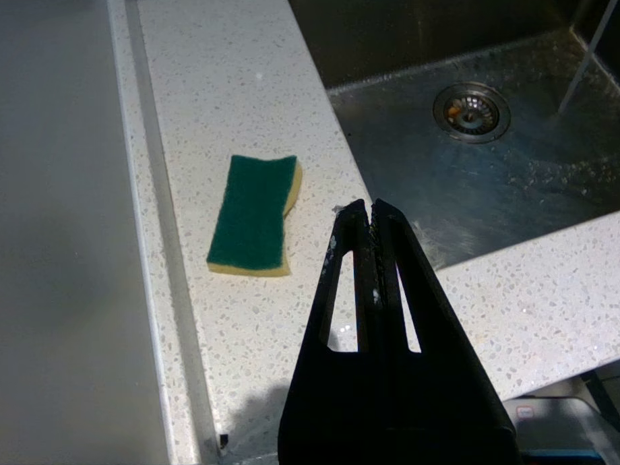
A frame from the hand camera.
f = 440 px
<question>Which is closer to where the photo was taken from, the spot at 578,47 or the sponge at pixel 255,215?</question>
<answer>sponge at pixel 255,215</answer>
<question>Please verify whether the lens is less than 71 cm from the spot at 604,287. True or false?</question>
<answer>True</answer>
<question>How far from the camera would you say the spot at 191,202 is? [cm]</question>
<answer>39</answer>
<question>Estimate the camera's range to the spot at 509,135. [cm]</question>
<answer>63</answer>
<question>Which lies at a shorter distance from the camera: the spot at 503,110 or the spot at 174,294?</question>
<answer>spot at 174,294</answer>
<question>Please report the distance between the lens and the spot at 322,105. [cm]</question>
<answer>43</answer>
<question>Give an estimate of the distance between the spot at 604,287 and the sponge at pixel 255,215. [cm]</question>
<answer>28</answer>
